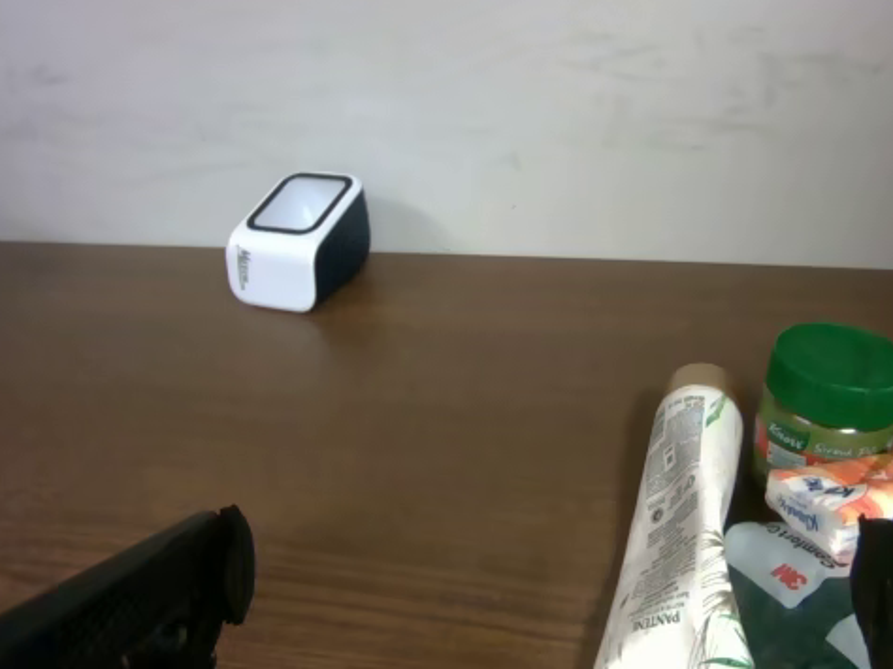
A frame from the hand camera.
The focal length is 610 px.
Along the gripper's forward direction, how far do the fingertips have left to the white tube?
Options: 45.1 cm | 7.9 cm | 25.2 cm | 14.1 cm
7.9 cm

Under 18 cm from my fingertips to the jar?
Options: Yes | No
No

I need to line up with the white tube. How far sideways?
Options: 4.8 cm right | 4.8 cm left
4.8 cm right

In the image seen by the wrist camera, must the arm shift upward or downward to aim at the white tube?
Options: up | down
down

